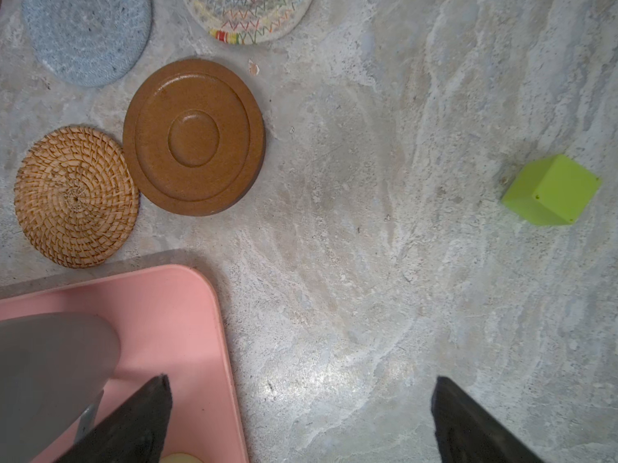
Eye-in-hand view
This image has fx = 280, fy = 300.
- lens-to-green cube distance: 17 centimeters
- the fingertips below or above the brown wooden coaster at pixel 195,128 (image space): Below
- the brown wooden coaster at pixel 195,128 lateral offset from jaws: Left 8 centimeters
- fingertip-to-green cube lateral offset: Right 15 centimeters
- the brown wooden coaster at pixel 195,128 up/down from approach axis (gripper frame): Up 6 centimeters
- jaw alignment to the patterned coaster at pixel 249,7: Left 4 centimeters / up 13 centimeters
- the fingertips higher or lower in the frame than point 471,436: Higher
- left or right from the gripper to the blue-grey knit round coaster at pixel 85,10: Left
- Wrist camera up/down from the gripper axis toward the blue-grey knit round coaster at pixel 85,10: Up
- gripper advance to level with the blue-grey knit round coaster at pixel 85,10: 21 centimeters
